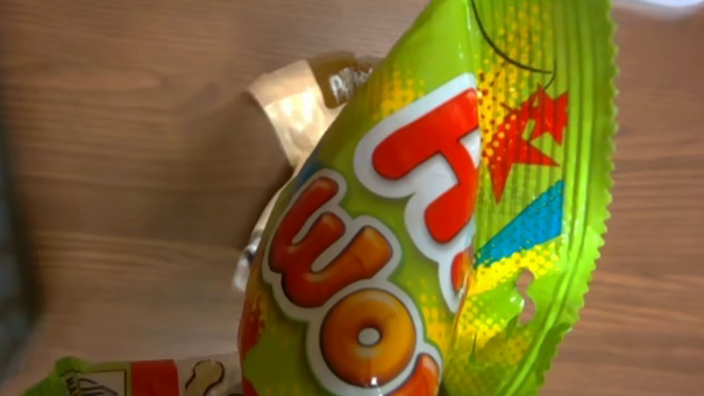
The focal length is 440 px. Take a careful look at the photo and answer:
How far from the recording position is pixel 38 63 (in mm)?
316

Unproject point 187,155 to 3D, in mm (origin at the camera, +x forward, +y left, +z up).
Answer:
(335, 125, 32)

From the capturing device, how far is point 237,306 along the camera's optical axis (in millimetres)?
353

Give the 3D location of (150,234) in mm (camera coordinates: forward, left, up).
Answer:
(338, 156, -29)

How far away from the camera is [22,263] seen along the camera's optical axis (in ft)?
1.00

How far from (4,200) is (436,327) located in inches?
12.95

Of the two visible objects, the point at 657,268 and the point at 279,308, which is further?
the point at 657,268

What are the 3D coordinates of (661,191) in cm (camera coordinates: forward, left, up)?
(38.4, -26.7, 0.6)

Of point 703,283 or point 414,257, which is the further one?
point 703,283

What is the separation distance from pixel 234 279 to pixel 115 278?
9.2cm

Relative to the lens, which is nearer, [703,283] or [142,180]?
[142,180]

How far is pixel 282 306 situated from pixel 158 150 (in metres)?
0.30

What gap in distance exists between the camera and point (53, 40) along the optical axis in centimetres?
31.5

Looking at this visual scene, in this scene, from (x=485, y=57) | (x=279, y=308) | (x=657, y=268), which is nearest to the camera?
(x=279, y=308)

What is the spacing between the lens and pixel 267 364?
6.6cm

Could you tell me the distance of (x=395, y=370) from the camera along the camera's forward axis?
63mm

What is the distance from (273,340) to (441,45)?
0.06m

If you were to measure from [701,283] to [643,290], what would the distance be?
5.7cm

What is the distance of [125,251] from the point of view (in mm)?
338

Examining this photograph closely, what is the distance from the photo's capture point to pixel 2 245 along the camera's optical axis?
0.915 feet

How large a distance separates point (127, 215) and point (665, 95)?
0.45m

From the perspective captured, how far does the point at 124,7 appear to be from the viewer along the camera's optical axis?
1.045ft

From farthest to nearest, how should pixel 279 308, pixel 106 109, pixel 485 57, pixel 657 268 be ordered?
pixel 657 268, pixel 106 109, pixel 485 57, pixel 279 308
